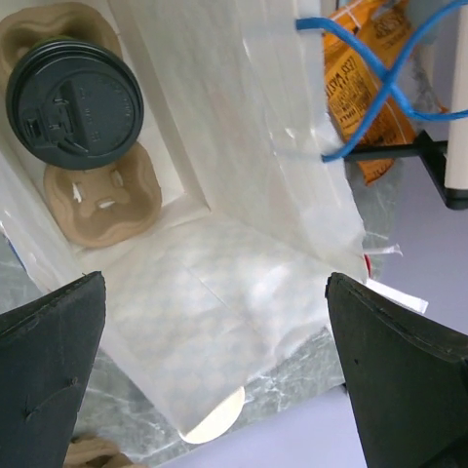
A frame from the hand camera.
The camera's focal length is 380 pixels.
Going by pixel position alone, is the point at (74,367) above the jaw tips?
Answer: no
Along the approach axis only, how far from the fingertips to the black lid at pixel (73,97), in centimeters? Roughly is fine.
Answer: 15 cm
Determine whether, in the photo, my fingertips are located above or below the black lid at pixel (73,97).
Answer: below
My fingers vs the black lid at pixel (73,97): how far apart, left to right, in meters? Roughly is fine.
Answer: left: 0.10 m
